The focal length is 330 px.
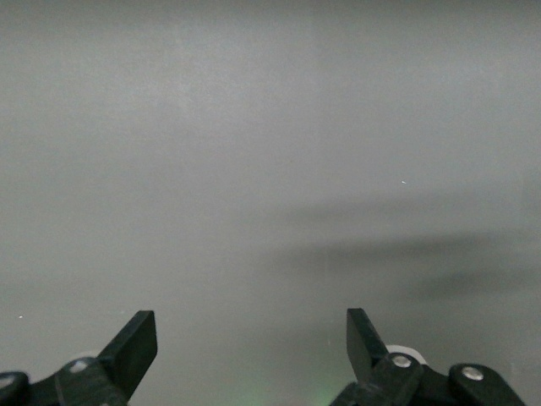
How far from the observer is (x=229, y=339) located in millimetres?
609

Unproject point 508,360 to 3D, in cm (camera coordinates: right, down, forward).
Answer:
(45.5, 29.8, 62.8)

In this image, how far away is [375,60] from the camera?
1.681 feet

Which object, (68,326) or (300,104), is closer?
(300,104)

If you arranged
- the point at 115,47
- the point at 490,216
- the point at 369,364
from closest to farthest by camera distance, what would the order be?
1. the point at 369,364
2. the point at 115,47
3. the point at 490,216

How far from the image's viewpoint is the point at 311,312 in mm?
599

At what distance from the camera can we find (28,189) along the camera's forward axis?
1.789 feet

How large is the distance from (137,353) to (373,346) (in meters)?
0.09

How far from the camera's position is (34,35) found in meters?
0.50

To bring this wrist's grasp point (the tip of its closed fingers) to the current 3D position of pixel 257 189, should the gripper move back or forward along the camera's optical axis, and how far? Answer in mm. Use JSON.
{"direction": "forward", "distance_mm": 388}

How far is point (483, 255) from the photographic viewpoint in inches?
22.94

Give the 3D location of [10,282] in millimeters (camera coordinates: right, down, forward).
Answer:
(-468, 134, 578)

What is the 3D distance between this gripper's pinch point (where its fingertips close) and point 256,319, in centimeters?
46.0

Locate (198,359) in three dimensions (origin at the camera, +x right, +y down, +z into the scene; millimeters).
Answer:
(-142, 288, 617)

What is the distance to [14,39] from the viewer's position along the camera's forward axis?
49.7cm

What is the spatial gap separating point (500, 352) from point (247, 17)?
29.60 inches

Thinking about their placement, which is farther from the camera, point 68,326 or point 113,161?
point 68,326

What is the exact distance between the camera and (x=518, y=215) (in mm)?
569

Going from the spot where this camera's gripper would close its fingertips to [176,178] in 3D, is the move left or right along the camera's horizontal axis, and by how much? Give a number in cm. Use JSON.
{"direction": "left", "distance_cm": 15.1}

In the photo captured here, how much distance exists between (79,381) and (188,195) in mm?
466

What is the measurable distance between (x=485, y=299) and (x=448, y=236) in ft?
0.49

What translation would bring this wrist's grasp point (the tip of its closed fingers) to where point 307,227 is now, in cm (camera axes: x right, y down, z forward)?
(6.9, -2.7, 40.2)

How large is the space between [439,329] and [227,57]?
2.004 ft

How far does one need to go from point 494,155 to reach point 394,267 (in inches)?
9.98

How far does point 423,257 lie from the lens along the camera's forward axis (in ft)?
1.91

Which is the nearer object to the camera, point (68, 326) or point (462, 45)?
point (462, 45)

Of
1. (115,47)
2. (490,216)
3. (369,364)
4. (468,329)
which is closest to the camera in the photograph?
(369,364)
